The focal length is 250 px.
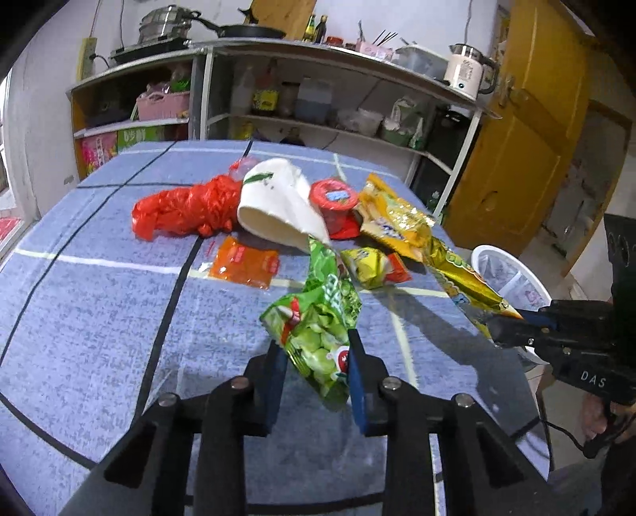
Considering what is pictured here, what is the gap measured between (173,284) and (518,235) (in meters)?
1.707

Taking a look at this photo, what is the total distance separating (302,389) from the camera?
0.129 meters

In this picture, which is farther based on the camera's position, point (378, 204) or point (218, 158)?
point (218, 158)

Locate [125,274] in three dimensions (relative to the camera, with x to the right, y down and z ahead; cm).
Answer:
(-15.2, 0.2, 15.3)

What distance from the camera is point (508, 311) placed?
12.6 centimetres

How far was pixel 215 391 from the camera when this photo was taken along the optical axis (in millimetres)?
71

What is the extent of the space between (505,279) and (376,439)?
17.43 inches

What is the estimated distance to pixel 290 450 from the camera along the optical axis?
101 millimetres

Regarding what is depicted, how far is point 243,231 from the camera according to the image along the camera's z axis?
0.725 ft

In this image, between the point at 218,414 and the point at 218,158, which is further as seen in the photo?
the point at 218,158

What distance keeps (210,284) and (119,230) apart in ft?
0.433

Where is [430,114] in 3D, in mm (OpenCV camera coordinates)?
(609, -831, 986)

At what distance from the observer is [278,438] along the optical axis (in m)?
0.105

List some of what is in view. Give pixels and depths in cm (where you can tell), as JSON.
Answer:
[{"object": "gold wrapper", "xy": [461, 274], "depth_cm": 13.4}, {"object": "yellow chip bag", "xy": [394, 222], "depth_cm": 28.5}, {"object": "bench", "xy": [99, 318]}, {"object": "white paper bag", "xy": [278, 206], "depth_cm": 18.1}, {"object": "white-rimmed bin", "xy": [513, 274], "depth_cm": 36.8}, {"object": "orange sachet", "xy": [245, 262], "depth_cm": 18.6}]

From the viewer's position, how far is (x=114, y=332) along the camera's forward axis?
4.67 inches

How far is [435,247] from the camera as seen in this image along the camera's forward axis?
136mm

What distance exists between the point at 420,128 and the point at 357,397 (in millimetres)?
1213

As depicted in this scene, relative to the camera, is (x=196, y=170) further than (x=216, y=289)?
Yes
